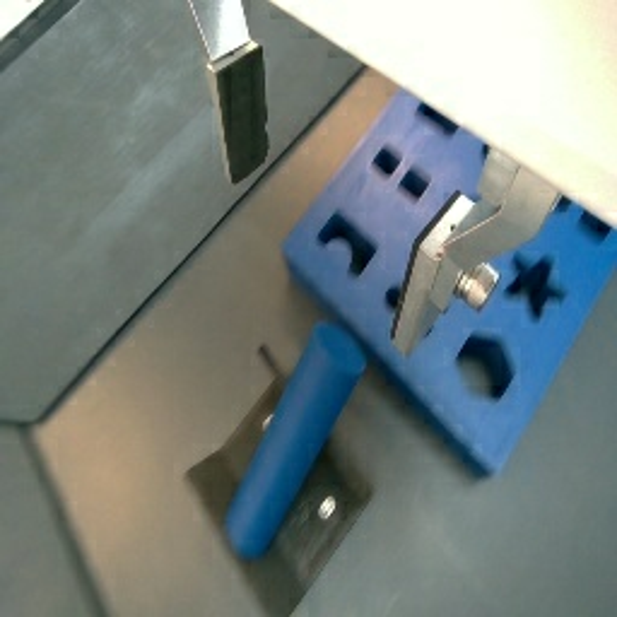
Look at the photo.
camera range to the point at (357, 456) (millimetres)	340
spatial distance the point at (357, 456) to the point at (128, 545) (millimetres)	221
more distant: the point at (379, 232) or the point at (271, 90)	point at (271, 90)
depth reading for the point at (365, 157) (millimetres)	371
deeper object, the point at (415, 179) vs the point at (304, 406)	point at (415, 179)
the point at (128, 545) depth (millimetres)	346
the point at (379, 232) / the point at (415, 179) distance (millimetres)	62
